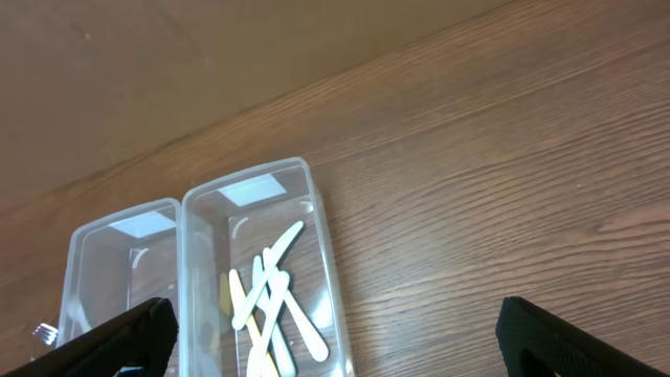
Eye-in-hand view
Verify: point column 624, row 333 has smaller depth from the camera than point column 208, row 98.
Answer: yes
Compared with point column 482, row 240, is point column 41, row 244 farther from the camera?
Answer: yes
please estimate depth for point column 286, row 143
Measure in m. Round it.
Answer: Close to 0.58 metres.
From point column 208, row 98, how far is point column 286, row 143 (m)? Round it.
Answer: 0.15 metres
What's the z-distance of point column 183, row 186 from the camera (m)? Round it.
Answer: About 0.60 metres.
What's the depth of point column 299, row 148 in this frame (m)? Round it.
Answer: 0.56 metres.
